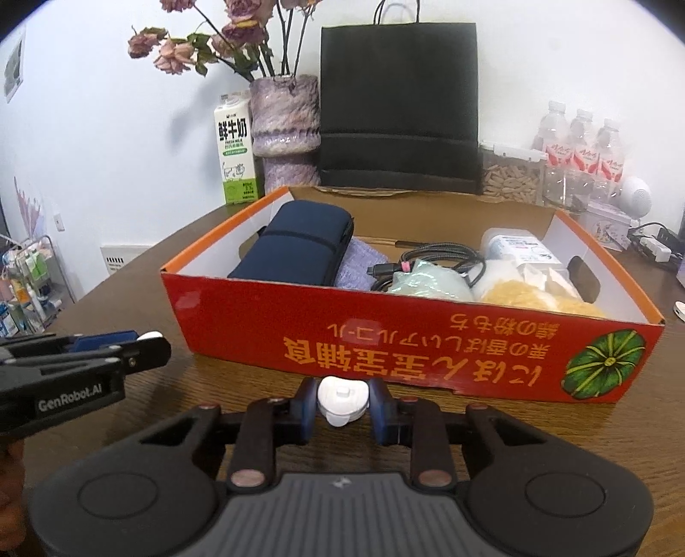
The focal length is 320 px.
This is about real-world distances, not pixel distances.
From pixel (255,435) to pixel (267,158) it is 555 millimeters.
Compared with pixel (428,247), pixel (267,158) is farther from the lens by 181 millimeters.
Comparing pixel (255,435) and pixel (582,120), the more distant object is pixel (582,120).
